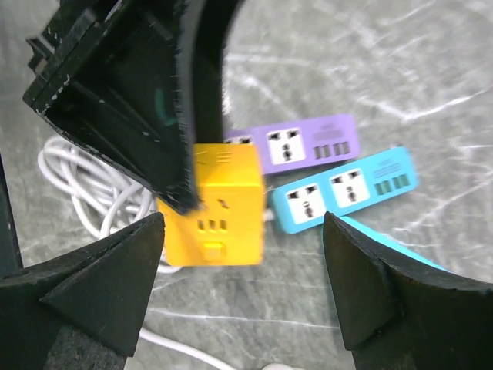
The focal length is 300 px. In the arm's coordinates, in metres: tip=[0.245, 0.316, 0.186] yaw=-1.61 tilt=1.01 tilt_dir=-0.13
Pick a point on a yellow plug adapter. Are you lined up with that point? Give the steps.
Yellow plug adapter: pixel (219, 234)
Spot straight below the gripper: (237, 221)
Error right in the picture ≈ -0.010 m
Error up in the picture ≈ -0.008 m
Picture right, in the arm's axes = (cos(yaw), sin(yaw)) = (cos(-1.61), sin(-1.61)) = (-0.039, -0.999)
Picture up, in the arm's axes = (-sin(yaw), cos(yaw)) = (0.999, -0.039)
Move = error right × picture right + error up × picture up = -0.010 × (-0.039, -0.999) + (-0.008) × (0.999, -0.039) = (-0.008, 0.010) m
New position = tip + move = (0.245, 0.316) + (-0.008, 0.010) = (0.237, 0.326) m
Distance to move = √((-0.008)² + 0.010²) = 0.013 m
Lined up (within 0.02 m)? 0.013 < 0.02, so yes
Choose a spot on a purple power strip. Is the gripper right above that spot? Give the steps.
Purple power strip: pixel (312, 142)
Spot straight below the gripper: (237, 221)
Error right in the picture ≈ 0.086 m
Error up in the picture ≈ 0.081 m
Picture right, in the arm's axes = (cos(yaw), sin(yaw)) = (cos(-1.61), sin(-1.61)) = (-0.039, -0.999)
Picture up, in the arm's axes = (-sin(yaw), cos(yaw)) = (0.999, -0.039)
Move = error right × picture right + error up × picture up = 0.086 × (-0.039, -0.999) + 0.081 × (0.999, -0.039) = (0.078, -0.089) m
New position = tip + move = (0.245, 0.316) + (0.078, -0.089) = (0.323, 0.227) m
Distance to move = √(0.078² + (-0.089)²) = 0.118 m
Lined up (within 0.02 m)? 0.118 ≥ 0.02, so no
